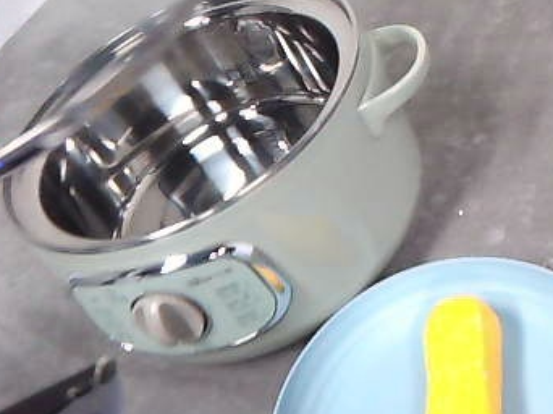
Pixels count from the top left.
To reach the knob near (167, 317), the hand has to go left.
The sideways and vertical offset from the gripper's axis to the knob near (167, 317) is 11.3 centimeters left and 10.8 centimeters down.
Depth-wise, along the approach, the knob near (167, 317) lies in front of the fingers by 23.3 centimeters.
